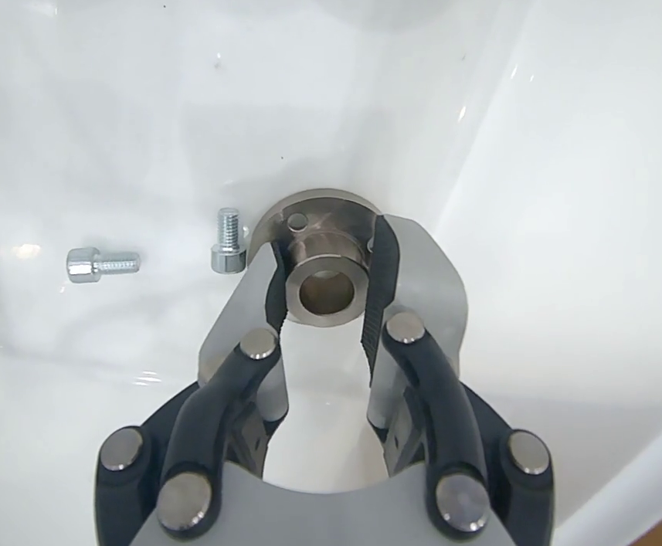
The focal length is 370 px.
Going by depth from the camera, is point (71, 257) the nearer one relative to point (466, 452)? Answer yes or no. No.
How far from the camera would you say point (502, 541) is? The distance from the camera to point (502, 541) is 5.8 cm.
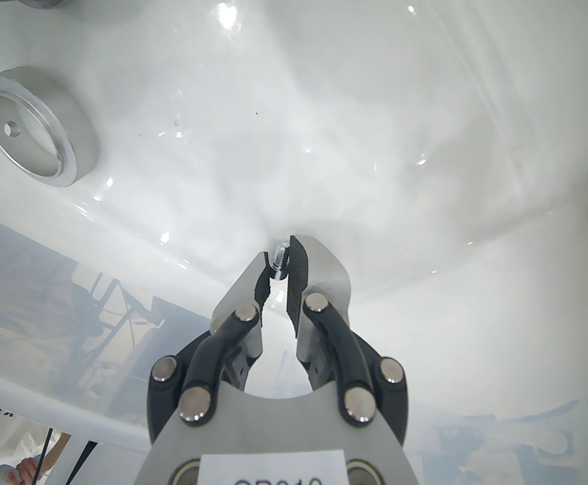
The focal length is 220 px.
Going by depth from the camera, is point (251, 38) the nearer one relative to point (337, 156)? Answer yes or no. Yes.
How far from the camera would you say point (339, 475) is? The distance from the camera to point (339, 475) is 4.5 cm.
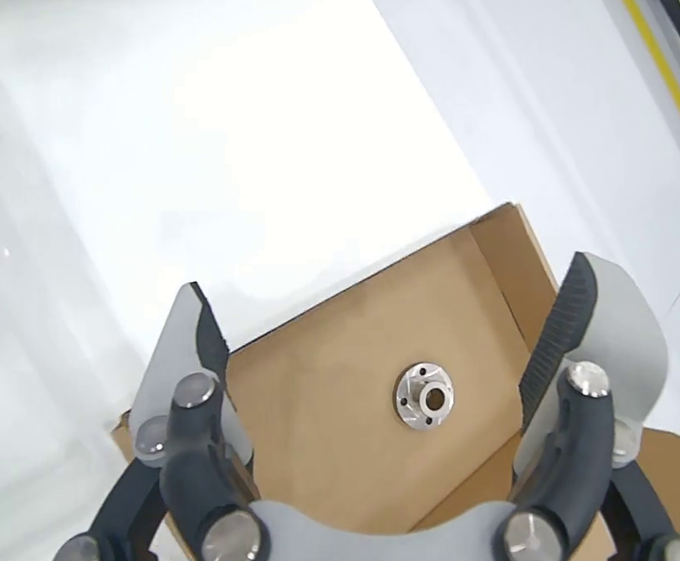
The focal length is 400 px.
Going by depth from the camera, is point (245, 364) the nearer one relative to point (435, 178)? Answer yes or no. Yes.
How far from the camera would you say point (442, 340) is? The distance from the camera to point (442, 340) is 33.1 cm.
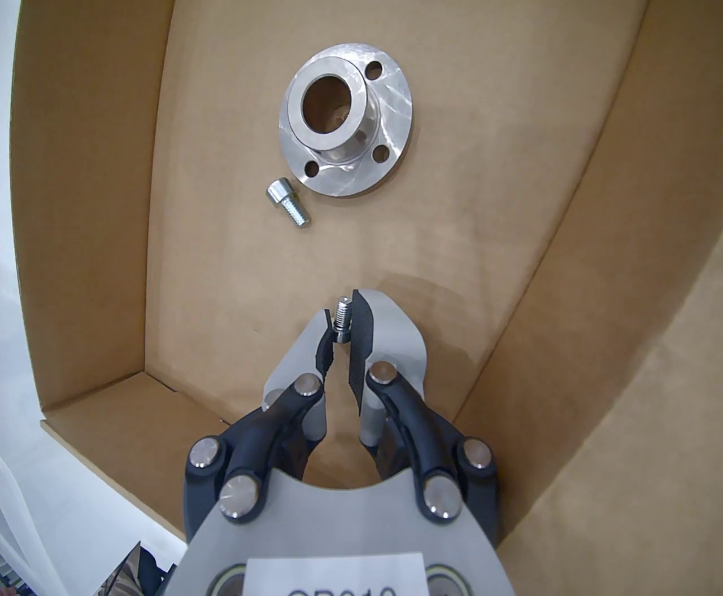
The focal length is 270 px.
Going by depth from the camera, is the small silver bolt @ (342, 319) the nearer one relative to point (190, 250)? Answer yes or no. Yes.
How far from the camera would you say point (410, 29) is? The distance from the camera to point (410, 29) is 8.5 cm.
